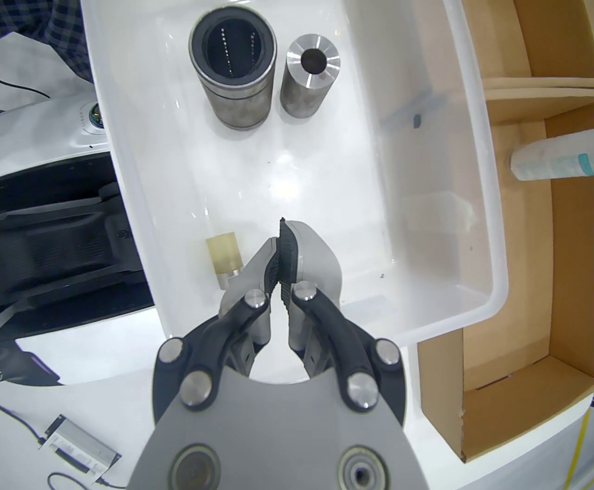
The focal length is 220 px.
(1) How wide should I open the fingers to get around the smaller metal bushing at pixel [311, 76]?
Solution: The estimated width of the smaller metal bushing at pixel [311, 76] is 3.6 centimeters.
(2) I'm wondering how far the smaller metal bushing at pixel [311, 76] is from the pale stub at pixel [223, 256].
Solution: In the real scene, the pale stub at pixel [223, 256] and the smaller metal bushing at pixel [311, 76] are separated by 15.6 centimeters, point to point.
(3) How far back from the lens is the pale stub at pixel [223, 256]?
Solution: In camera coordinates, the pale stub at pixel [223, 256] has a depth of 19.9 centimeters.
